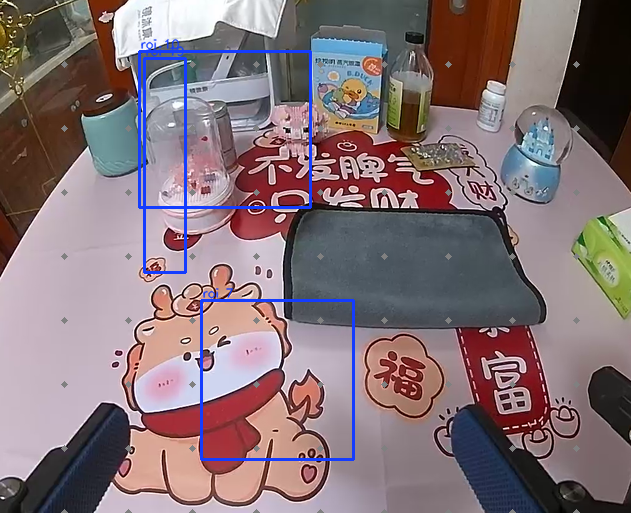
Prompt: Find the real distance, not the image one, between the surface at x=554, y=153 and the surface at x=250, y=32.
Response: about 0.513 m

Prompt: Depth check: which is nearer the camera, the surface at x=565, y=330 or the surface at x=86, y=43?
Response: the surface at x=565, y=330

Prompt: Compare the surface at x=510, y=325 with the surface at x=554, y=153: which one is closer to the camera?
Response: the surface at x=510, y=325

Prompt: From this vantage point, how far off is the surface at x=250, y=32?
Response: about 0.548 m

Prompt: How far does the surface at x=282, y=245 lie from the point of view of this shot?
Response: about 0.479 m

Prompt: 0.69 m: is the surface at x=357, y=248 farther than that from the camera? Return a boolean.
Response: false

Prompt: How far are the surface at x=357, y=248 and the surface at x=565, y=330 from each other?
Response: about 0.280 m

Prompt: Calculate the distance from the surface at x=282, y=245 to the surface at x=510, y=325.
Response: about 0.288 m

